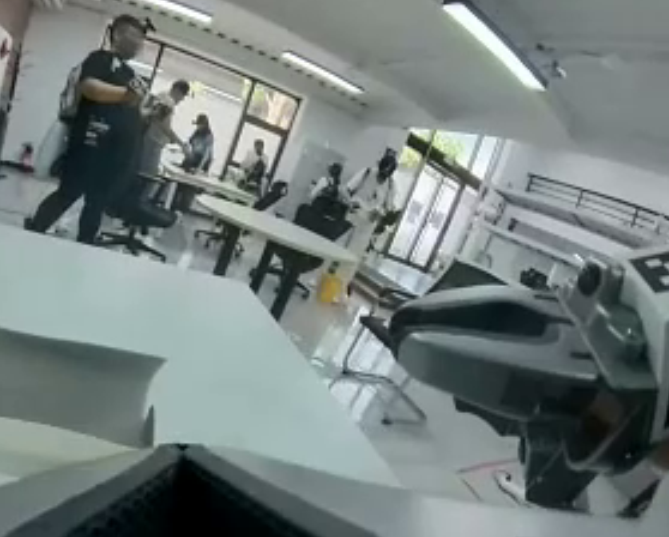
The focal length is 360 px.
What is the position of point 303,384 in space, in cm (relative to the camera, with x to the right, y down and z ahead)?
(-3.3, 14.6, 45.5)

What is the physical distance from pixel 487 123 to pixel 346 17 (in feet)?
7.353

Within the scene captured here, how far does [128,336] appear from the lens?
1.156 ft

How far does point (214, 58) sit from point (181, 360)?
5194mm

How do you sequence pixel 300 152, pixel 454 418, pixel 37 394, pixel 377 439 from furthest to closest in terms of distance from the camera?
pixel 300 152 → pixel 454 418 → pixel 377 439 → pixel 37 394

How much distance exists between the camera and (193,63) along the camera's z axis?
4347 mm

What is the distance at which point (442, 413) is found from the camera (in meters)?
2.658

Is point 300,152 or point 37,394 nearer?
point 37,394

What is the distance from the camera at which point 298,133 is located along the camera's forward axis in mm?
5265

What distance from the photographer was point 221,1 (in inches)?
121.44

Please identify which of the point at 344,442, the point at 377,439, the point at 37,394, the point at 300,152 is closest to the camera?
the point at 37,394

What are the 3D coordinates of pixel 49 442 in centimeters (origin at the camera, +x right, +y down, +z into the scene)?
(-16.9, 11.6, 16.4)

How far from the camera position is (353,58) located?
4085 mm

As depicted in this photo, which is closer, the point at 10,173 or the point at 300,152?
the point at 10,173

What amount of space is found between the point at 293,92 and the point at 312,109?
0.384m

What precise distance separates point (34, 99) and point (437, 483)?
18.384 feet

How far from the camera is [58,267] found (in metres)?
0.404

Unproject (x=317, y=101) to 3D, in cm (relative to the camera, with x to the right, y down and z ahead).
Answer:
(-12.6, -245.3, 528.1)

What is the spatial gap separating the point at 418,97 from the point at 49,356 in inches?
206.09

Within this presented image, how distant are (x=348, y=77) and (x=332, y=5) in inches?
58.33

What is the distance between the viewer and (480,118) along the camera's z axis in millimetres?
4758

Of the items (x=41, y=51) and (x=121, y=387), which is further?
(x=41, y=51)

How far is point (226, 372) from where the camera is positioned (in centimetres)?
39.2
